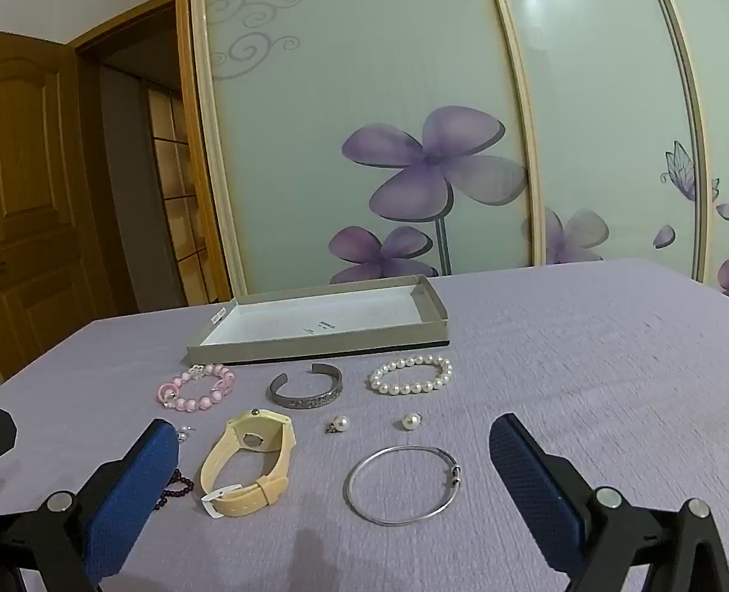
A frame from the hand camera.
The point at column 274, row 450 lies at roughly 252 millimetres from the camera.
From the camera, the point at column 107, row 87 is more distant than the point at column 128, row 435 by 1358 millimetres.
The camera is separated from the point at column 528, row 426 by 244 millimetres.
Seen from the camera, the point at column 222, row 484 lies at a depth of 220 millimetres.
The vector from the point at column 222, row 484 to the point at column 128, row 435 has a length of 127 millimetres.
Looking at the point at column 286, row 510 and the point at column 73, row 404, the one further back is the point at column 73, row 404.
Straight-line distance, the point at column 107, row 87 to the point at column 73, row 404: 2276 millimetres.
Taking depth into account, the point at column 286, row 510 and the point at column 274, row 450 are 61 millimetres apart.
